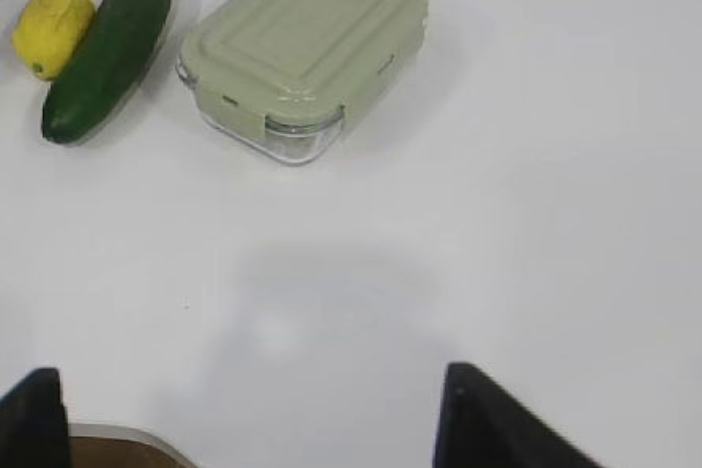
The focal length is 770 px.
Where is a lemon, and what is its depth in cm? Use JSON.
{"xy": [57, 16], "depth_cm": 46.8}
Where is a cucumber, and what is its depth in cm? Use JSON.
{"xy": [111, 57], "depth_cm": 45.5}
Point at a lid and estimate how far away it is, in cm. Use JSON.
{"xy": [303, 41], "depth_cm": 41.8}
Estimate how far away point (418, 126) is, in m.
0.463
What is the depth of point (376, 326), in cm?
38.4
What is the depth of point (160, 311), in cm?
39.3
